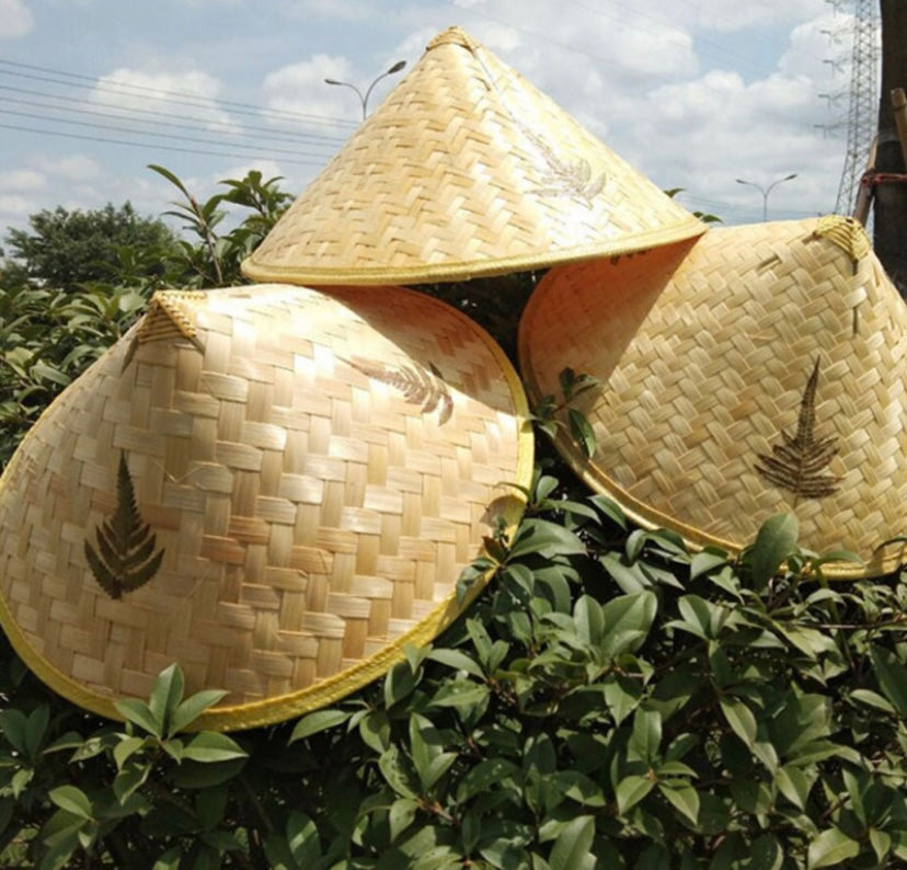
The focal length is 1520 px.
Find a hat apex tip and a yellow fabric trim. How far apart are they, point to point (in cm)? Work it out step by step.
Hat apex tip: pixel (170, 316), depth ≈ 111.9 cm
Yellow fabric trim: pixel (460, 266), depth ≈ 124.7 cm
Difference across the image ≈ 22.0 cm
Depth difference = 124.7 − 111.9 = 12.8 cm
Distance = √(difference across the image² + depth difference²) = √(22.0² + 12.8²) = 25.5 cm
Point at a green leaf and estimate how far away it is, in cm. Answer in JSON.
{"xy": [544, 540], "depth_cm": 119.4}
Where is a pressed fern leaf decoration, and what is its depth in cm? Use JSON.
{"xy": [803, 453], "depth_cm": 125.3}
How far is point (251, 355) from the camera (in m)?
1.142
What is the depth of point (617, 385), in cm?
130.1
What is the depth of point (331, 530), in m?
1.140
